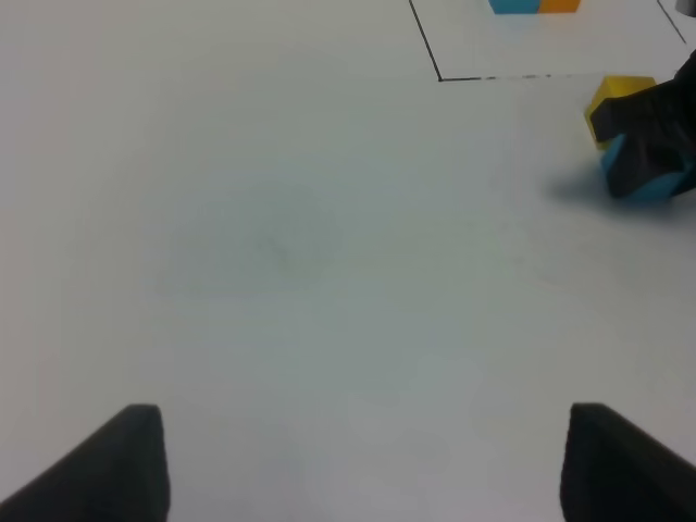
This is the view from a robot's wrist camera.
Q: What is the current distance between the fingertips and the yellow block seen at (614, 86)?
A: Approximately 44.4 cm
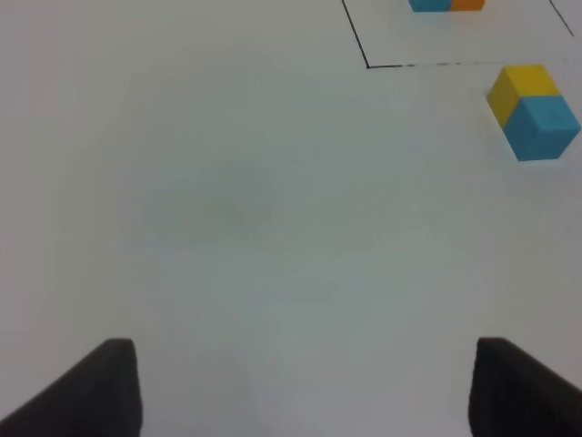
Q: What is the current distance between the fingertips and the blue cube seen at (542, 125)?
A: Approximately 39.9 cm
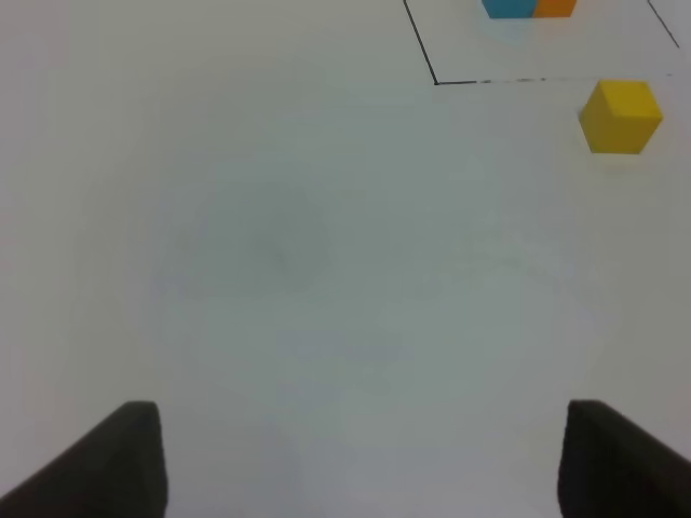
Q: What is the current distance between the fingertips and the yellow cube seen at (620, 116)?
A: Approximately 42.4 cm
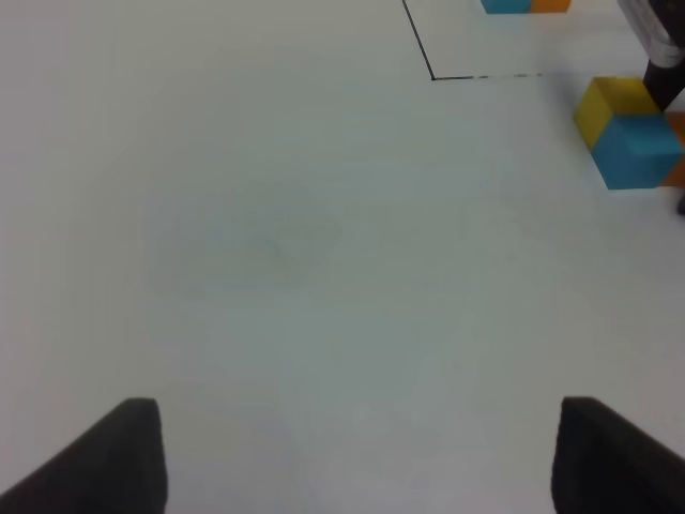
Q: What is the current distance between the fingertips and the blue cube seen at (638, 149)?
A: Approximately 39.8 cm
